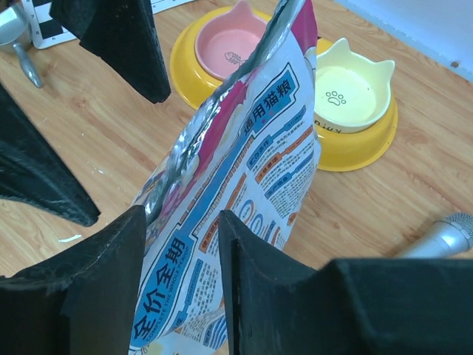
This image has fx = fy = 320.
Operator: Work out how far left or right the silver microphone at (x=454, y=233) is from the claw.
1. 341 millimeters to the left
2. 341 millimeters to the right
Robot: 2. 341 millimeters to the right
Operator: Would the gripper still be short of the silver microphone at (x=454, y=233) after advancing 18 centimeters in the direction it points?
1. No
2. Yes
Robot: 1. No
